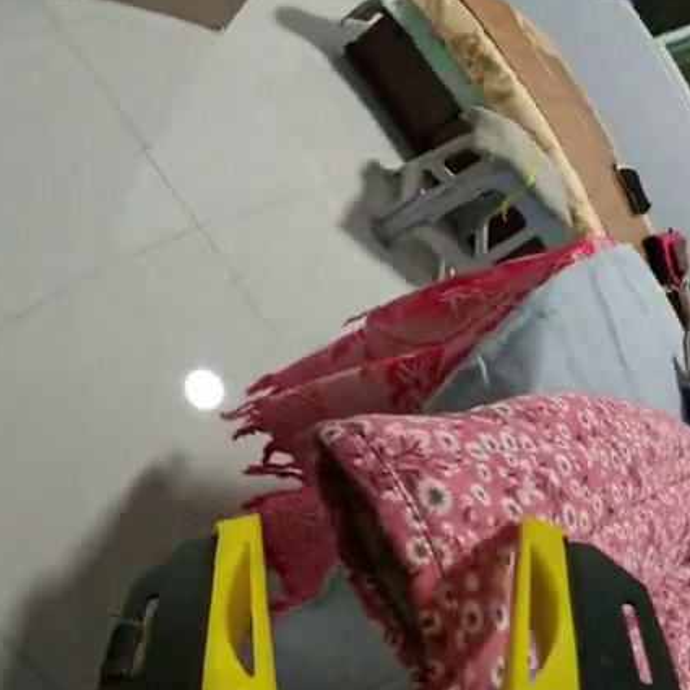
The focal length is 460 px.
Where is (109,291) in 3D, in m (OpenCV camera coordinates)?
(-0.594, -0.174, 1.137)

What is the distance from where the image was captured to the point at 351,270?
1.663 metres

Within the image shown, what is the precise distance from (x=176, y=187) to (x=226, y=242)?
0.775 ft

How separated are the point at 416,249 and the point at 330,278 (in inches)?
20.04

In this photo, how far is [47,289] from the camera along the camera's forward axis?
104.5 centimetres

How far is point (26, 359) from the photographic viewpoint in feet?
3.133

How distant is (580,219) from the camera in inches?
70.38

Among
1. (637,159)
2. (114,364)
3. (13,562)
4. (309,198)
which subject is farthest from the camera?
(637,159)

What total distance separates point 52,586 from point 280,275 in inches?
41.84

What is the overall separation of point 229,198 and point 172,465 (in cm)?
85.5

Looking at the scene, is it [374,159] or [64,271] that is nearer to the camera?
[64,271]

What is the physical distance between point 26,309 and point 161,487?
0.553m

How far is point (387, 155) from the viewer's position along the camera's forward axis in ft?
6.678

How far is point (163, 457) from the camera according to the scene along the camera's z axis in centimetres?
104.1

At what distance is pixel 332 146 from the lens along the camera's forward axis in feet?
6.028

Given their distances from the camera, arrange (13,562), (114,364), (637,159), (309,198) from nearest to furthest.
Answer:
(13,562) < (114,364) < (309,198) < (637,159)

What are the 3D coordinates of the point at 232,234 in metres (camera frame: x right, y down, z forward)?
(-0.335, -0.349, 1.422)

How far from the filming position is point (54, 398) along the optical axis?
37.64 inches

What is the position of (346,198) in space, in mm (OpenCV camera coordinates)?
(0, -560, 1777)

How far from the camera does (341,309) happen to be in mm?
1565

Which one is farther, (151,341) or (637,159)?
(637,159)

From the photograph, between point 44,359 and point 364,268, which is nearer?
point 44,359

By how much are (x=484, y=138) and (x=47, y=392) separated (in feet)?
4.802
